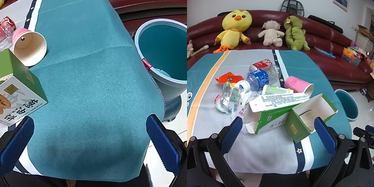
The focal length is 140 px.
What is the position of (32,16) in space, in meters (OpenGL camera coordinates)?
(-0.207, 0.256, -0.374)

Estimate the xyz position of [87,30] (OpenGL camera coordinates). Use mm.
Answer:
(-14, 141, -286)

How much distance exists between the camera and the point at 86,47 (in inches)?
10.45

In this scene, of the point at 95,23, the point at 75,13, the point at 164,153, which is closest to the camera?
the point at 164,153

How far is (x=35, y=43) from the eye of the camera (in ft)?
0.84

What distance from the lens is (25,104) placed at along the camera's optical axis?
0.20m

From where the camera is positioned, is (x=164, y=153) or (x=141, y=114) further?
(x=141, y=114)

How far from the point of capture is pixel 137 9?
578 millimetres

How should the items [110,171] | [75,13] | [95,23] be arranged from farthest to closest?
[75,13] → [95,23] → [110,171]

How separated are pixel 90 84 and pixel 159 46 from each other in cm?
35.5

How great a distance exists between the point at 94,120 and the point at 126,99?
60mm

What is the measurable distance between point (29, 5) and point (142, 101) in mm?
535

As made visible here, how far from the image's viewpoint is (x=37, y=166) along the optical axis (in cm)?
19.5

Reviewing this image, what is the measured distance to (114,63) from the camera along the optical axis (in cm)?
23.9

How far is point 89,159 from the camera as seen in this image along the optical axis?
7.41 inches

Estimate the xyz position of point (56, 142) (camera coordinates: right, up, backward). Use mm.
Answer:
(-56, -77, -200)

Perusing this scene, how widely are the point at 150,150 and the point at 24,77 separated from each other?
0.65 meters

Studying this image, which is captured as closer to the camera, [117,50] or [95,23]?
[117,50]

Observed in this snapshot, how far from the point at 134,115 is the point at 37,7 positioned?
1.539 feet

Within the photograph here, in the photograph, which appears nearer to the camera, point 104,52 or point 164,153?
point 164,153

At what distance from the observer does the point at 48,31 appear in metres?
0.31

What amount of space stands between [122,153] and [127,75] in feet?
0.41

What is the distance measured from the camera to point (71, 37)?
28.6 cm
